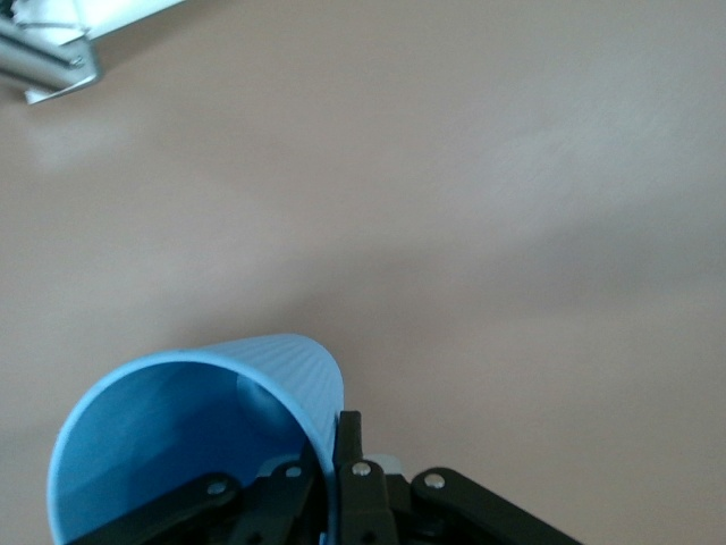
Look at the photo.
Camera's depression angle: 77 degrees
